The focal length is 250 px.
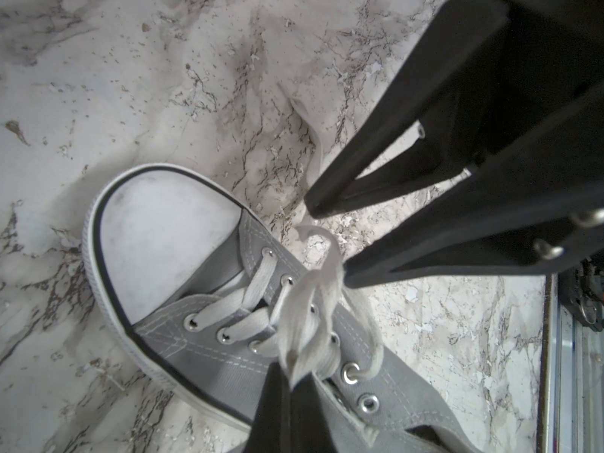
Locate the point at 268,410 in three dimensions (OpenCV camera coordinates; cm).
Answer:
(-0.9, 4.7, 6.8)

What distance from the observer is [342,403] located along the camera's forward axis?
0.12 meters

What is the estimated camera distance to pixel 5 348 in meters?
0.10

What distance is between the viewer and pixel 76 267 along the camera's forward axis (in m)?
0.12

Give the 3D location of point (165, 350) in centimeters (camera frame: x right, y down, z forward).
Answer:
(-6.1, 5.1, 10.8)

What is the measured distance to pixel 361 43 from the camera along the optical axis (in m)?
0.29

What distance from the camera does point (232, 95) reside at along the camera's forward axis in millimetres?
193

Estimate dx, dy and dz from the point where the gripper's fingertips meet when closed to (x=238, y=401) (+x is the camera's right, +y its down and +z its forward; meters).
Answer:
(-0.025, 0.026, 0.024)

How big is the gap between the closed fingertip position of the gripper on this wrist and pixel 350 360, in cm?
4.0

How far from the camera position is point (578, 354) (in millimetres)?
310

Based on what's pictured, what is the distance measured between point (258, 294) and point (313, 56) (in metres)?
0.23

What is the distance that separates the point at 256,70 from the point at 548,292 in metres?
0.39

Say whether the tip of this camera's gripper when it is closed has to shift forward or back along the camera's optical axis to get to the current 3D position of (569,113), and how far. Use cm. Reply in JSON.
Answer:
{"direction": "back", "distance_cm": 3.4}

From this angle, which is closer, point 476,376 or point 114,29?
point 114,29

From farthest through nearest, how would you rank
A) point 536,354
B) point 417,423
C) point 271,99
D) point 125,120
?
point 536,354 > point 271,99 > point 125,120 > point 417,423

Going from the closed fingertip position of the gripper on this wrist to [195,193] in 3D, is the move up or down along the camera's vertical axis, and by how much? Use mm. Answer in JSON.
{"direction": "up", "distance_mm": 67}

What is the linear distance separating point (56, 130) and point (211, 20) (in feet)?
0.46

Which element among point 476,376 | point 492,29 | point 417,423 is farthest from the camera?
point 476,376

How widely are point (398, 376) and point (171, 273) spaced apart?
0.390 ft

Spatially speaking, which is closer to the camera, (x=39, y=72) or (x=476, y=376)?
(x=39, y=72)

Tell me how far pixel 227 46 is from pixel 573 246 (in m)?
0.23

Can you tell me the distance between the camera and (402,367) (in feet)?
0.44

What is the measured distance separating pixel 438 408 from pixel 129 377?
0.16m

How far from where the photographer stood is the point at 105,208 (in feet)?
0.34

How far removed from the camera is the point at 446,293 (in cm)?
24.2

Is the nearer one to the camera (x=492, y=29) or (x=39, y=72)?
(x=492, y=29)

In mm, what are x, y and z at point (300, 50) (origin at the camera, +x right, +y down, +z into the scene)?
(-2, -154, 240)
